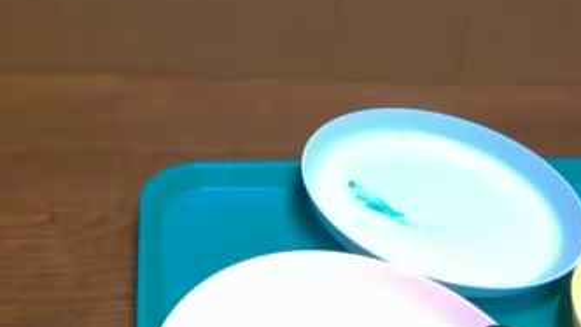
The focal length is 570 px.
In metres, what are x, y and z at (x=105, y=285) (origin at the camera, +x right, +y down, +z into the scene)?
(-0.110, 0.073, 0.325)

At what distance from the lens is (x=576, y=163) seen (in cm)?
49.0

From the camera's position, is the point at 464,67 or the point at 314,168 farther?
the point at 464,67

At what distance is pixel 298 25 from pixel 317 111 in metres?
0.106

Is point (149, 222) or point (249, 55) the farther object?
point (249, 55)

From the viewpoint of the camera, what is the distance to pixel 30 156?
0.432 m

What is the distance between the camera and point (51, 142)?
1.482ft

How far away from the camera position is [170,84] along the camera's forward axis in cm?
57.5

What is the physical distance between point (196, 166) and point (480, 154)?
225mm

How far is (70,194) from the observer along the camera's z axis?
39.6 cm

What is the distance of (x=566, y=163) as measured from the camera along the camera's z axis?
489 millimetres

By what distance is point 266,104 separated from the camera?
55.8 centimetres

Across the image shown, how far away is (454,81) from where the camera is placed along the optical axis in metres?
0.666

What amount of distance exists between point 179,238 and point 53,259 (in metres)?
0.082

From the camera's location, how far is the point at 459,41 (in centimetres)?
64.3

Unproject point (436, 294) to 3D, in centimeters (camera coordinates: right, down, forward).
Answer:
(7.7, 7.1, 32.9)

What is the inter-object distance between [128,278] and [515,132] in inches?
15.47

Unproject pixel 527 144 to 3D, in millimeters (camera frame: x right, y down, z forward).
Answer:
(207, -18, 545)

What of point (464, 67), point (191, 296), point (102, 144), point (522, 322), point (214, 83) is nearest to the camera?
point (191, 296)

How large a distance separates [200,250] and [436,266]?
0.488 ft

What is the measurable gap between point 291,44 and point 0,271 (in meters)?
0.390

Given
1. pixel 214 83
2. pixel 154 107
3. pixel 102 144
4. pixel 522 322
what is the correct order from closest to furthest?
1. pixel 522 322
2. pixel 102 144
3. pixel 154 107
4. pixel 214 83

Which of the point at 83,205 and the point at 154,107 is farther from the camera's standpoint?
the point at 154,107
